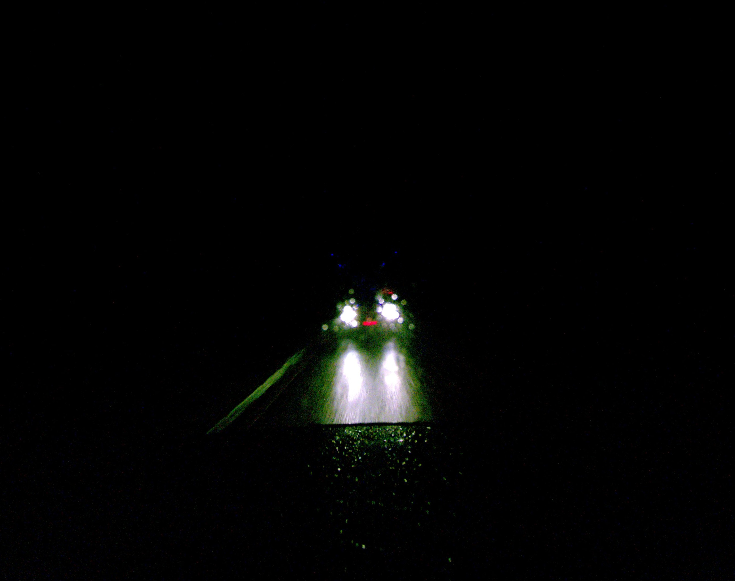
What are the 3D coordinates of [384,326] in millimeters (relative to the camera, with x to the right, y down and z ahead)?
(596, 1281, 9914)

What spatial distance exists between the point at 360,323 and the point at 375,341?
37.6 inches

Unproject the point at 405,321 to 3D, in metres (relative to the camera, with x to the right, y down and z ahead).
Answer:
(2.02, 1.52, 14.08)

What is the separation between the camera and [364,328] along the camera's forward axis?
915cm

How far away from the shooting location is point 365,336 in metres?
9.84

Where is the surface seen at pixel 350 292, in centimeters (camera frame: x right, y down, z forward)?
(-548, -30, 7898)

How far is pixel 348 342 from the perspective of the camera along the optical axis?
8.93 metres

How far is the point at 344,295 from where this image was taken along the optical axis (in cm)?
6570

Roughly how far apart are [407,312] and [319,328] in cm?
918

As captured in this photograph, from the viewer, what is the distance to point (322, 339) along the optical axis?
9.33 metres

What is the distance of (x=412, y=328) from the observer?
11250mm

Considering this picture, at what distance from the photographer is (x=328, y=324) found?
13076 mm

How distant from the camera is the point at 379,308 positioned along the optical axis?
1054cm

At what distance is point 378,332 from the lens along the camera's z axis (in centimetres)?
948
